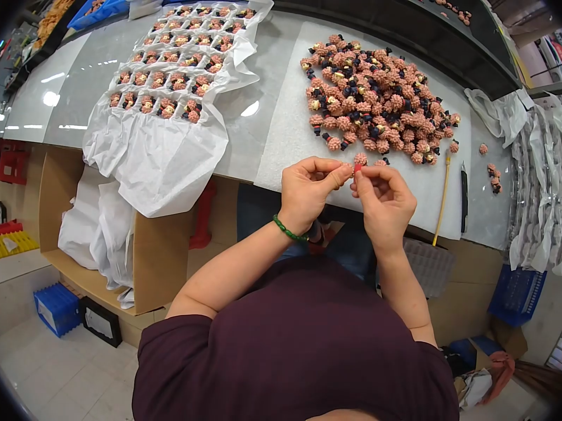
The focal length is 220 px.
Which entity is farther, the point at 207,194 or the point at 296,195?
the point at 207,194

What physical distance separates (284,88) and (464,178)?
372mm

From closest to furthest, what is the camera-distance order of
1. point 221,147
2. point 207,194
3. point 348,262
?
point 221,147 < point 348,262 < point 207,194

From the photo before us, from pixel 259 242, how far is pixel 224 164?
132 millimetres

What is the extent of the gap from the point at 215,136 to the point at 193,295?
229mm

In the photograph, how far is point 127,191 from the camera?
0.246 meters

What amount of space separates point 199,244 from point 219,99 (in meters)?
0.783

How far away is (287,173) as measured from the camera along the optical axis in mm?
265

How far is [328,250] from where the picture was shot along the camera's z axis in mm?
535

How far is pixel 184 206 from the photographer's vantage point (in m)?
0.270

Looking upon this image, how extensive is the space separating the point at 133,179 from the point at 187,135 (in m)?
0.099

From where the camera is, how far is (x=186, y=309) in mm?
252

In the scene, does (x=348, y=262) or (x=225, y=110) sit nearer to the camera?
(x=225, y=110)

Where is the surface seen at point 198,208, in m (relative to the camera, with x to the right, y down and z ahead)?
(-0.342, -0.007, 0.850)

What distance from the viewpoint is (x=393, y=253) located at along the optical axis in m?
0.235

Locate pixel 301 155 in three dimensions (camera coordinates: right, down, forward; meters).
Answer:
(0.030, -0.080, 0.308)

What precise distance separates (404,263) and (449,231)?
0.163 meters

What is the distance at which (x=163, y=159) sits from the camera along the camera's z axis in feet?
0.859

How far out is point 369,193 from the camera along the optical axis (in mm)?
234

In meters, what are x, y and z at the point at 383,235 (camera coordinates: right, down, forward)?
(0.117, 0.029, 0.225)

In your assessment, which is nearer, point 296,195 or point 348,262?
point 296,195

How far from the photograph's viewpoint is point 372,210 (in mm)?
228

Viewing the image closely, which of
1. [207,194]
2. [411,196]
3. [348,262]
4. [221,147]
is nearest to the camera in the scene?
[411,196]
